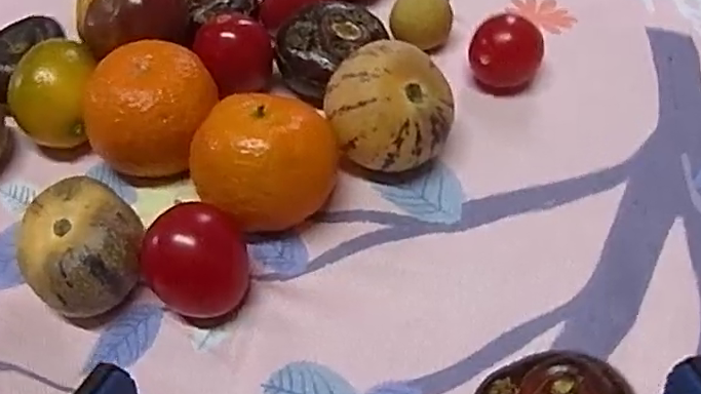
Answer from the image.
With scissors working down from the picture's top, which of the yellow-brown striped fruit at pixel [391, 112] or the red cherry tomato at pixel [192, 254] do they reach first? the yellow-brown striped fruit
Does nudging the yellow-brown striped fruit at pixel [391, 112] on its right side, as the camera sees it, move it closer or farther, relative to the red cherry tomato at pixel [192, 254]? closer
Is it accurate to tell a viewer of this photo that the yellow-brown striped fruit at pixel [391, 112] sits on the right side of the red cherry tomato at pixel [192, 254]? yes
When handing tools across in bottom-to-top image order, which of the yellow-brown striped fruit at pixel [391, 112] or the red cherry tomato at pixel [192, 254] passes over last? the yellow-brown striped fruit
